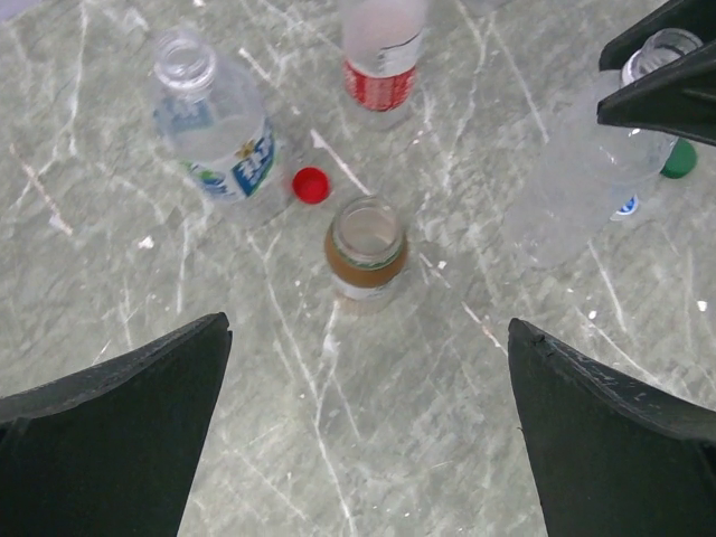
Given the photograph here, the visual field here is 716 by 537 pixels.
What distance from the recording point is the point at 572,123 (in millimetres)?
260

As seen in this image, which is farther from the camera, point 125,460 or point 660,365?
point 660,365

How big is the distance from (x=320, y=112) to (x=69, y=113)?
9.07 inches

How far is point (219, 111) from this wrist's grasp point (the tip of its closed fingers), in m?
0.190

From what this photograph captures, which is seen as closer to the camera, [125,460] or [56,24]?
[125,460]

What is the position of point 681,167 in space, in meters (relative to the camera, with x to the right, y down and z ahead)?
(0.313, -0.098, 0.446)

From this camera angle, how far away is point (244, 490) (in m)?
0.384

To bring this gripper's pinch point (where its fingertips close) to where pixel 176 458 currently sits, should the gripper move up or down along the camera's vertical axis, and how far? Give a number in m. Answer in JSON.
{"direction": "down", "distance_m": 0.026}

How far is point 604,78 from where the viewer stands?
240mm

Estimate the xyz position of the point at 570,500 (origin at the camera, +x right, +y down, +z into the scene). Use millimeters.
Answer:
(44, 49, 97)

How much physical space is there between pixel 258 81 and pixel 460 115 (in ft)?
0.646

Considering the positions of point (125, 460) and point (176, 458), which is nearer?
point (125, 460)

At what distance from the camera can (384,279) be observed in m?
0.288

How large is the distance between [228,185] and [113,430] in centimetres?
26.7

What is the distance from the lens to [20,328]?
1.353 feet

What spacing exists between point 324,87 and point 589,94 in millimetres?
282

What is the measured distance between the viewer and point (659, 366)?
1.342 ft

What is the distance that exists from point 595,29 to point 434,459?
459mm

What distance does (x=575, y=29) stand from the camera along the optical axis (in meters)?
0.490

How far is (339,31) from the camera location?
1.588ft

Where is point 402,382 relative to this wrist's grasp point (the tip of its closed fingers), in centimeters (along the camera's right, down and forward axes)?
(3.5, 7.7, 25.5)

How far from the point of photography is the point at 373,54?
1.128 ft

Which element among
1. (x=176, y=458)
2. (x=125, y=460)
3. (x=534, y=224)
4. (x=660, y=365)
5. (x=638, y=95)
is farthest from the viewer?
(x=660, y=365)

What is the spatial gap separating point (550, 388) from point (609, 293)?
364 millimetres

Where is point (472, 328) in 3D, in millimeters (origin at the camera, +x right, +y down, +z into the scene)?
(100, 52, 416)

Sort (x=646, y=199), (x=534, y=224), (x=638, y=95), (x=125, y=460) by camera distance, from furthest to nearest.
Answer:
1. (x=646, y=199)
2. (x=534, y=224)
3. (x=638, y=95)
4. (x=125, y=460)

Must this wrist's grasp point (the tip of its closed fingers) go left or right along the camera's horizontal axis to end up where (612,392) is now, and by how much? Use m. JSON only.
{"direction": "right", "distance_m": 0.046}
